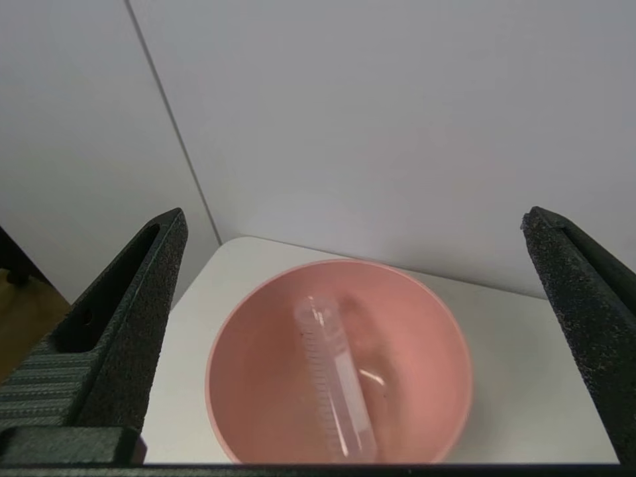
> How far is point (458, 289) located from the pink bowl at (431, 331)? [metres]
~0.101m
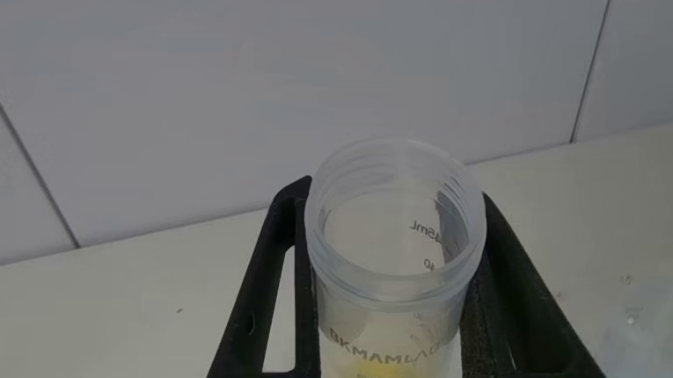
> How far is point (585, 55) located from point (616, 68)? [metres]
~0.034m
